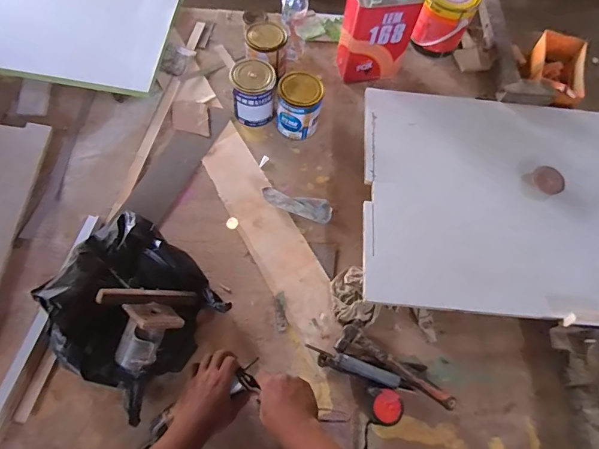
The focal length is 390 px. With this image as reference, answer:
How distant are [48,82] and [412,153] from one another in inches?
37.44

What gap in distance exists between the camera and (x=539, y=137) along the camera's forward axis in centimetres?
96.0

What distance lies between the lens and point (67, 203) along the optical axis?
0.878 metres

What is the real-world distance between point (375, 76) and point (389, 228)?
0.499 metres

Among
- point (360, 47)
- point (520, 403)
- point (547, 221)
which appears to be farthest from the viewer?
point (360, 47)

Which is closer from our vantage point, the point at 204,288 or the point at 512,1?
the point at 204,288

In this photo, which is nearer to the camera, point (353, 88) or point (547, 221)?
point (547, 221)

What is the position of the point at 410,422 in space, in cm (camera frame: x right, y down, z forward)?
(21.4, 38.4, 75.8)

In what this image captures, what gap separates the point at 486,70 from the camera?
44.87 inches

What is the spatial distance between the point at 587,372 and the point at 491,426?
21.1 centimetres

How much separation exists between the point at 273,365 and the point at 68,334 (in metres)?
0.377

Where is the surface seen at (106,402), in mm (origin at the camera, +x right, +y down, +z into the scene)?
(-358, 330, 726)

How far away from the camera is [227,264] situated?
86.7cm

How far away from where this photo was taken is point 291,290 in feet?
2.776

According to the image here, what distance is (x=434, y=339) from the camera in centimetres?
81.1

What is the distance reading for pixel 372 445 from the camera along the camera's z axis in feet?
2.387

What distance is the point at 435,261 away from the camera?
0.818 m

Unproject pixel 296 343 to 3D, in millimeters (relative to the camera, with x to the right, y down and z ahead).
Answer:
(-6, 244, 799)

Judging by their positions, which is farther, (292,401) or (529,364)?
(529,364)

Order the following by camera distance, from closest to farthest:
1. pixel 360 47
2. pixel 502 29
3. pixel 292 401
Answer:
pixel 292 401, pixel 360 47, pixel 502 29

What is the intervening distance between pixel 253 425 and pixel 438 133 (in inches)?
29.54

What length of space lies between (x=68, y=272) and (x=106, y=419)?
0.277 meters

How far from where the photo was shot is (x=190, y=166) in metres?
0.948
